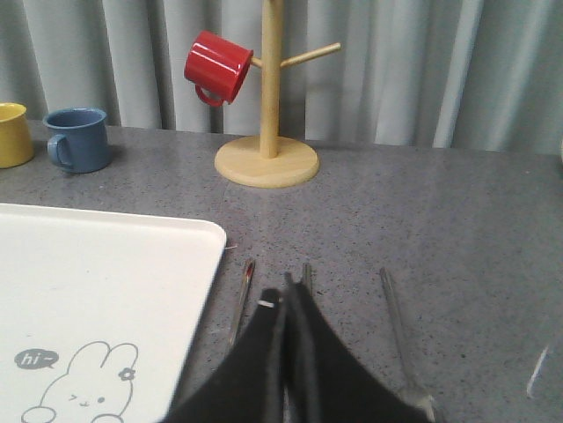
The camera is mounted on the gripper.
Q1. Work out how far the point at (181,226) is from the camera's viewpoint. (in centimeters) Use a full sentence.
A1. In this image, the depth of the point at (181,226) is roughly 46.6 cm.

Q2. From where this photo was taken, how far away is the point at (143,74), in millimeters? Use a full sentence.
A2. The estimated depth of the point at (143,74) from the camera is 690 mm.

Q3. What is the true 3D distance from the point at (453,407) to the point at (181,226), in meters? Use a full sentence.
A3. In the real scene, the point at (453,407) and the point at (181,226) are separated by 0.301 m, point to point.

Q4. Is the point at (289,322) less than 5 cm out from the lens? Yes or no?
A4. no

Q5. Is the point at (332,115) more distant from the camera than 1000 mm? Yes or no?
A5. no

